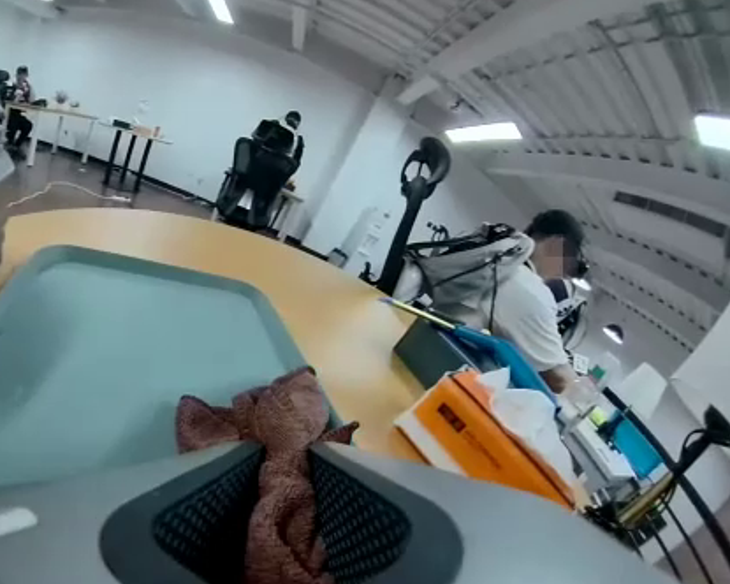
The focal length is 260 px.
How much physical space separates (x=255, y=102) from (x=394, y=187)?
96.72 inches

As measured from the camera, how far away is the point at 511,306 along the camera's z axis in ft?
2.572

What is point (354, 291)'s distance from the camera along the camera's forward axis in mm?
585

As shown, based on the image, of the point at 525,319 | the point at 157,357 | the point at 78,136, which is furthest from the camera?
the point at 78,136

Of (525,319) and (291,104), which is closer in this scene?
(525,319)

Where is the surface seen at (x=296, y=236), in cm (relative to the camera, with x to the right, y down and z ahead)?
(-107.2, -90.7, 414.6)

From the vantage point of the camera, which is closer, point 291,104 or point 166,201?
point 166,201

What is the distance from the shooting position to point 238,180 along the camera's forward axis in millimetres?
1992

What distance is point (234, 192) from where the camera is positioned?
204.3 cm

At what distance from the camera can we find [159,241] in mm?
288

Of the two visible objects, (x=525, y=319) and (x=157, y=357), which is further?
(x=525, y=319)

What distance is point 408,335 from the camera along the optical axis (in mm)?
406

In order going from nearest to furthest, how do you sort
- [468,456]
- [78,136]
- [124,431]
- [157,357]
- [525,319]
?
[124,431] < [157,357] < [468,456] < [525,319] < [78,136]

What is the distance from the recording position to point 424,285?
825mm

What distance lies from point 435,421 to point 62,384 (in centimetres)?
27.4

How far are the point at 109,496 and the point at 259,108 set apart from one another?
14.703 ft

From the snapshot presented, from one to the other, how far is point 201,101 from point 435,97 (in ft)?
10.942

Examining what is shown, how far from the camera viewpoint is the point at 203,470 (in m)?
0.060

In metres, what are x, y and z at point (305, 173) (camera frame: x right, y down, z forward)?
(-0.838, -1.823, 3.832)

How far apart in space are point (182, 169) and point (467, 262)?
4.168 meters

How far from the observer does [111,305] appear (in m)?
0.151

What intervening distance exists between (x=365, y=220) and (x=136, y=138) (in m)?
3.656

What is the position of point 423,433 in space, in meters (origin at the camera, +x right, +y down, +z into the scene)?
(0.056, 0.123, 0.224)
